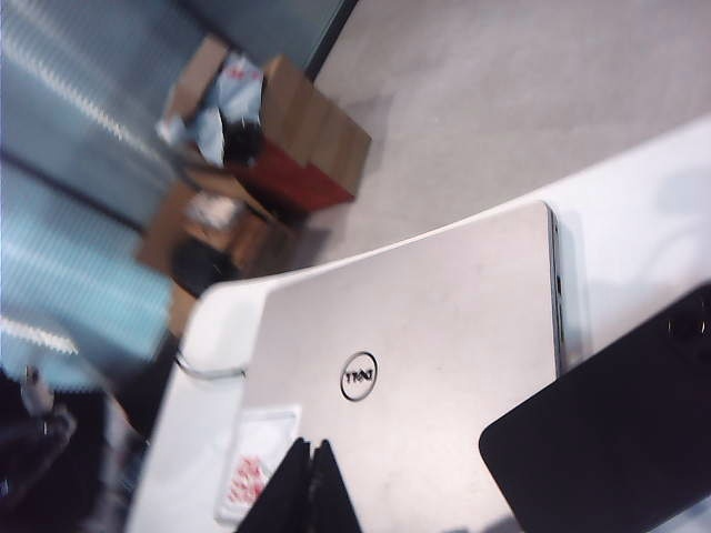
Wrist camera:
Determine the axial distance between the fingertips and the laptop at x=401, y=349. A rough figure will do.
Approx. 9in.
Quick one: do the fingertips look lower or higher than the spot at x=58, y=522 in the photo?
The fingertips are higher in the photo.
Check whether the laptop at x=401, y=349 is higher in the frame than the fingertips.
Yes.
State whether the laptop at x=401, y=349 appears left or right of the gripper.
Right for the laptop at x=401, y=349.
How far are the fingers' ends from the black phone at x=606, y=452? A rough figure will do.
8in.
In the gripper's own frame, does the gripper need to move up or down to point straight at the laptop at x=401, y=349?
Move down.
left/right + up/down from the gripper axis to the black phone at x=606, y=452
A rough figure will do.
Move the gripper 5in right and 5in down.
